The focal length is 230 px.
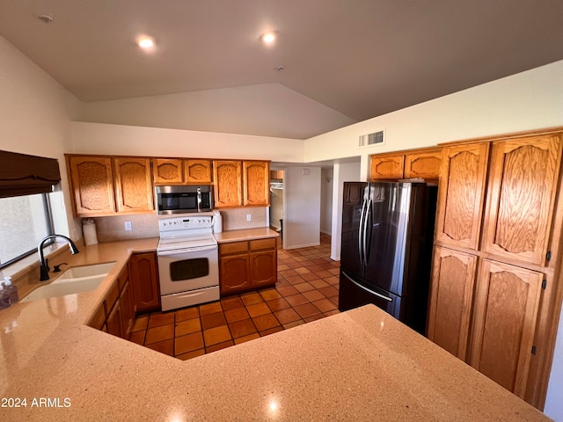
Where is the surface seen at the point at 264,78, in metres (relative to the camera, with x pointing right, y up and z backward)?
(-0.25, 1.91, -3.33)

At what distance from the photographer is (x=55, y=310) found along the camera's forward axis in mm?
1417

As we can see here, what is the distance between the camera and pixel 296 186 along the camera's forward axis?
5.37 meters

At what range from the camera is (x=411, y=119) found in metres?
2.24

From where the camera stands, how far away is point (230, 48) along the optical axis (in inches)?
86.4

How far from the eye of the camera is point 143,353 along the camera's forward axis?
3.30ft

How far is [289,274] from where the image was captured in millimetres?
4152

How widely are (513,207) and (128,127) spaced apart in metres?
3.94

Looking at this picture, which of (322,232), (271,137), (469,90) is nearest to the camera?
(469,90)

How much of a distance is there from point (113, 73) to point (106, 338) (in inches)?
96.6

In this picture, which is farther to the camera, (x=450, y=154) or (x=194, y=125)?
(x=194, y=125)

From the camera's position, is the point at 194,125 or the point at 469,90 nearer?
the point at 469,90

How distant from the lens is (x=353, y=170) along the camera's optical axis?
4.62 meters

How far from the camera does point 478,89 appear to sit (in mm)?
1725

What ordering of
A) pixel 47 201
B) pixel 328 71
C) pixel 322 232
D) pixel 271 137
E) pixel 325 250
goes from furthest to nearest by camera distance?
pixel 322 232
pixel 325 250
pixel 271 137
pixel 328 71
pixel 47 201

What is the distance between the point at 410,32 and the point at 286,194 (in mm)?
3582

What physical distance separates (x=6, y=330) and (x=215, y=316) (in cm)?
191

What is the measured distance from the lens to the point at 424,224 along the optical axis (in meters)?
2.07

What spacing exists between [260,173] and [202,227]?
3.88ft

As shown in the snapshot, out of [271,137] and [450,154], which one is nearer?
[450,154]

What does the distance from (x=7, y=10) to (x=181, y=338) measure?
287 centimetres

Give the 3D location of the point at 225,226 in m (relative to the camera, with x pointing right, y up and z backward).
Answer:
(-0.90, -0.25, -3.71)

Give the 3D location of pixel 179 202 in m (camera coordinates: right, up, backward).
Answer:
(-1.36, 0.11, -3.09)
